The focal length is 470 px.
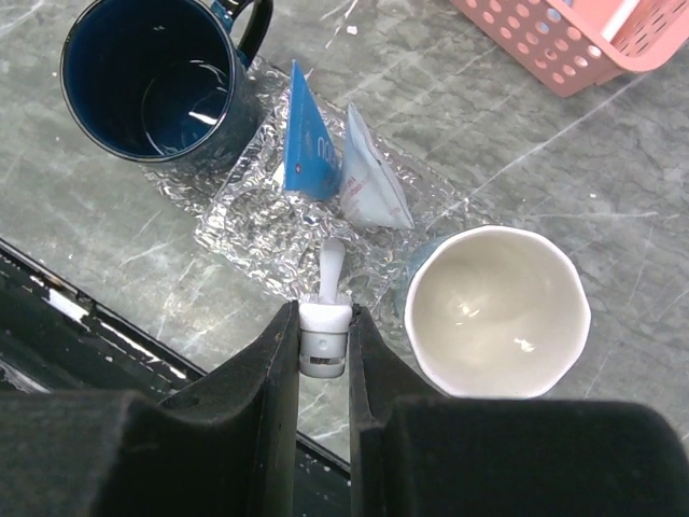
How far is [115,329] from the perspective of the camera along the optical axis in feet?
1.074

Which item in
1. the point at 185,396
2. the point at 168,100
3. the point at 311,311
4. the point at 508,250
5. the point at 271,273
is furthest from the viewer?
the point at 168,100

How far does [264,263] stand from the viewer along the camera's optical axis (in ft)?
0.810

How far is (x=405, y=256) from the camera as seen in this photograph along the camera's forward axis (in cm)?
24.0

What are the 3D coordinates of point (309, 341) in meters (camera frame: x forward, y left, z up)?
(0.130, 0.010, -0.023)

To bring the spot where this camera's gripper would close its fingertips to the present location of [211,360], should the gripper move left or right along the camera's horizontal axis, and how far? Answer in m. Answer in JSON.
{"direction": "left", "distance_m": 0.088}

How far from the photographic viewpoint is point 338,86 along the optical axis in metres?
0.321

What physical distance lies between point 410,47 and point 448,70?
0.030m

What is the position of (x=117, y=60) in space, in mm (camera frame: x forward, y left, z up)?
(266, 130, 113)

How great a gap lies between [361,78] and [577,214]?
17.8cm

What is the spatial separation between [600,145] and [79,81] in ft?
1.070

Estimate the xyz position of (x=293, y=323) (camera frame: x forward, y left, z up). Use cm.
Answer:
(12.4, 1.4, -1.7)

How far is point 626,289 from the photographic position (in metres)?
0.325

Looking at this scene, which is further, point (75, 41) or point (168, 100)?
point (168, 100)

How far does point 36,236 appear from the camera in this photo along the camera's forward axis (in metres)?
0.325

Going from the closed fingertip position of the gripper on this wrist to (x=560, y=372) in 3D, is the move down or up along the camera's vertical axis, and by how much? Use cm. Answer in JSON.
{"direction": "down", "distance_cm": 3.3}

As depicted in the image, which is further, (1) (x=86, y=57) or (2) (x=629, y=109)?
(2) (x=629, y=109)

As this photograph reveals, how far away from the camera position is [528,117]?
0.321 m

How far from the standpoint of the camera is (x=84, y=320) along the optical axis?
0.327m

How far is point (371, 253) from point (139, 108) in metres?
0.187

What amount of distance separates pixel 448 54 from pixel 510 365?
0.698 ft

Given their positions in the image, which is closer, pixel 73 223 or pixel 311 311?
pixel 311 311

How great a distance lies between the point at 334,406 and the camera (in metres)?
0.329

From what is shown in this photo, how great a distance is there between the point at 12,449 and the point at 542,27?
1.008 ft

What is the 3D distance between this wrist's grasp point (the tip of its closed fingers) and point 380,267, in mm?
97

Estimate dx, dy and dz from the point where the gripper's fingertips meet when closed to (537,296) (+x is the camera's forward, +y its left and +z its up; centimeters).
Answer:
(9.6, -10.8, -0.2)

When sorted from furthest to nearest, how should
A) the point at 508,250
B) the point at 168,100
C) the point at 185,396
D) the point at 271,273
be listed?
the point at 168,100 → the point at 271,273 → the point at 508,250 → the point at 185,396
